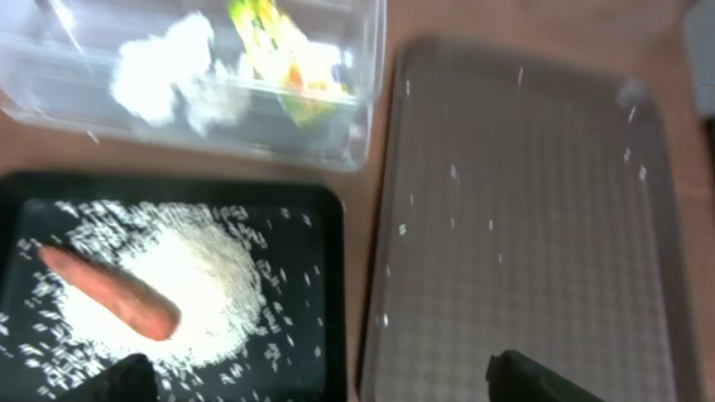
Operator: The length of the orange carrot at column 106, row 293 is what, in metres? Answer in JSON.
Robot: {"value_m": 0.123}
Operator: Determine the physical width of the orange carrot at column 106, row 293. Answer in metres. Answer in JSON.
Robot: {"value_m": 0.032}
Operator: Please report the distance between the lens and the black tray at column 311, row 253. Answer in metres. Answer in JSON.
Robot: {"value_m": 0.357}
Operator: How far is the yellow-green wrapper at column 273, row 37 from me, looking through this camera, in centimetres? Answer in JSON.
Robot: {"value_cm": 36.7}
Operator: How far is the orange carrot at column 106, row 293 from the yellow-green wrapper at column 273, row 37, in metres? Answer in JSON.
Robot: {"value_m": 0.257}
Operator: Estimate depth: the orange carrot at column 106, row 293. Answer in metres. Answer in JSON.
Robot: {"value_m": 0.302}
